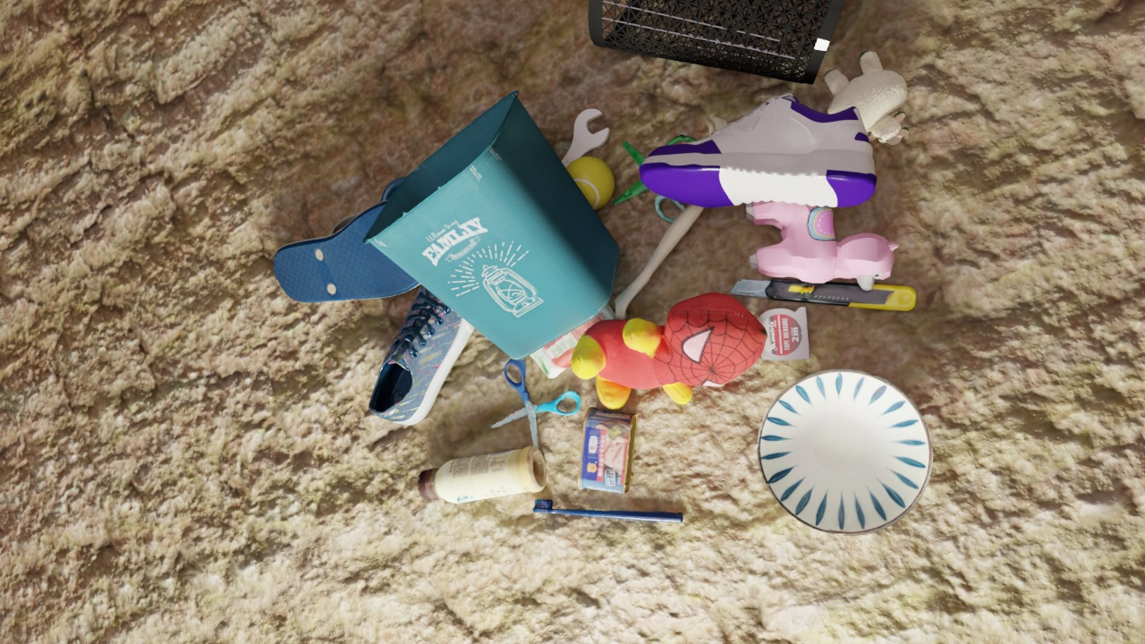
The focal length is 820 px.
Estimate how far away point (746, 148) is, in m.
0.826
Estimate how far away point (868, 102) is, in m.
0.879
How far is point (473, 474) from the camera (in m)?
1.011
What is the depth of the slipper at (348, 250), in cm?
108.6
